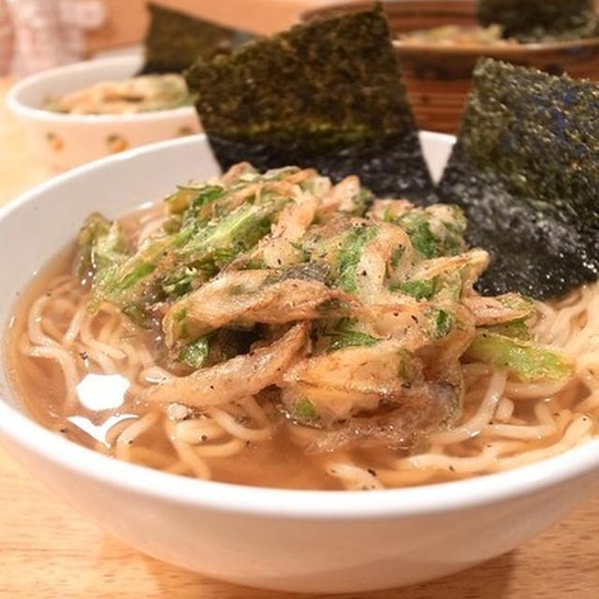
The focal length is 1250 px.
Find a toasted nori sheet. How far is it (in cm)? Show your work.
Position in the image: (316, 105)
Endpoints: (187, 73), (416, 129)
Size in pixels = √((416 − 187)² + (129 − 73)²) = 236 px
Physical size ≈ 8.0 cm
Depth = focal length × physical size ÷ size in pixels = 1250 × 8.0 ÷ 236 = 42.4 cm
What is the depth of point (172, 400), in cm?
33.7
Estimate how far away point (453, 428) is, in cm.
33.6
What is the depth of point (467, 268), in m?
0.350
